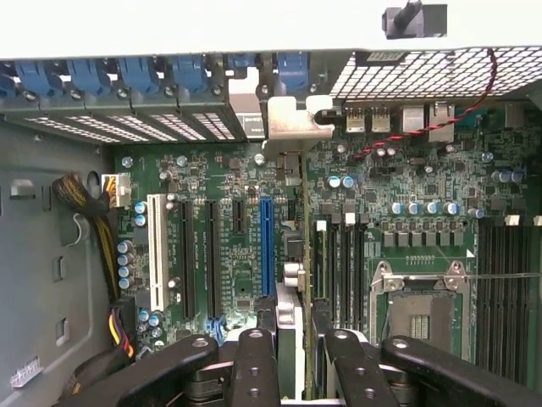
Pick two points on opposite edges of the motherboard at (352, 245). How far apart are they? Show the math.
True size ≈ 30.9 cm
Endpoints: (119, 245), (531, 245)
Apparent size = 531 − 119 = 412 px
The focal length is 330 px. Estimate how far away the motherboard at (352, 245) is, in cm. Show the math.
Depth = focal length × true size / apparent size = 330 × 30.9 / 412 = 24.8 cm
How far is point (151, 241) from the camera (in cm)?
24.1
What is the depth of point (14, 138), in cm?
16.5
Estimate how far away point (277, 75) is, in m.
0.139
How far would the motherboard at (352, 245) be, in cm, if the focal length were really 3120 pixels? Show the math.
Depth = focal length × true size / apparent size = 3120 × 30.9 / 412 = 234.0 cm
